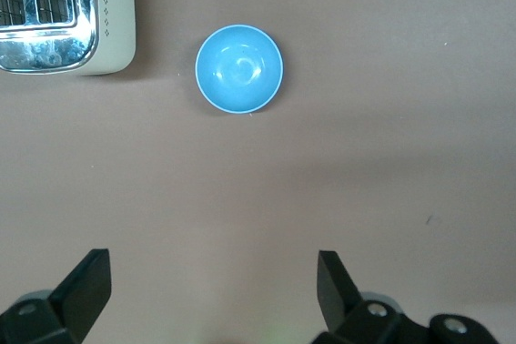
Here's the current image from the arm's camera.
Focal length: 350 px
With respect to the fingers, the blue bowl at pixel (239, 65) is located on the right.
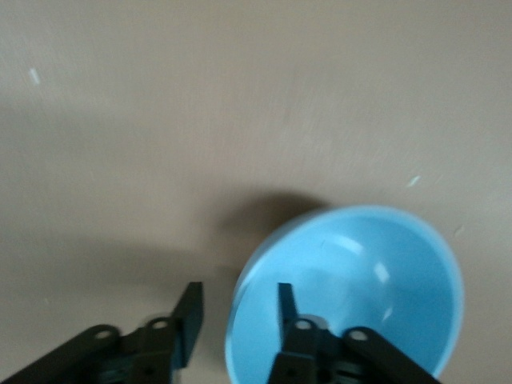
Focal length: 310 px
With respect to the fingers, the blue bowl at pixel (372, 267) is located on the right.
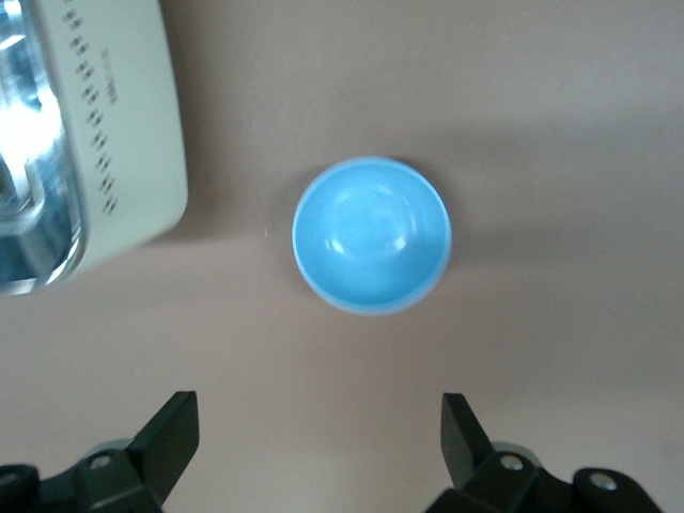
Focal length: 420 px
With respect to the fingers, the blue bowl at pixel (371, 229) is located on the right.
